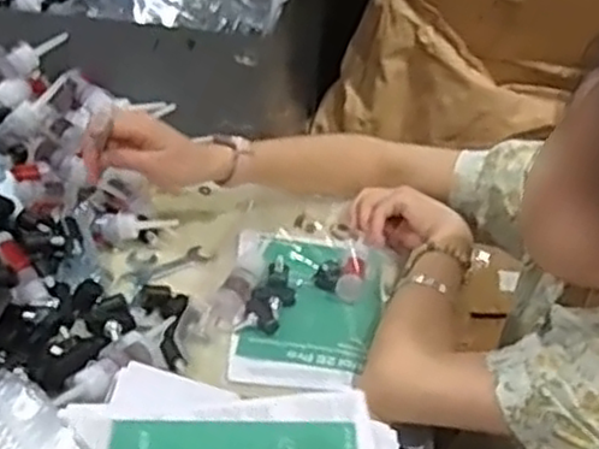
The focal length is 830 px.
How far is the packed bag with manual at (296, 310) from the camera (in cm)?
75.2
